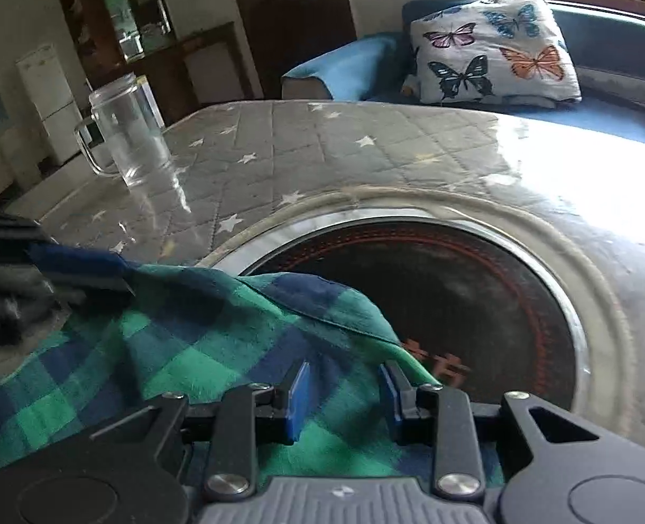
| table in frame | yes |
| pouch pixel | pouch not visible |
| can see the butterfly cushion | yes |
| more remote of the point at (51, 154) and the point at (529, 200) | the point at (51, 154) |
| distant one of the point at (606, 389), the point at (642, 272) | the point at (642, 272) |
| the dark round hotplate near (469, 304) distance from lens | 21.8 centimeters |
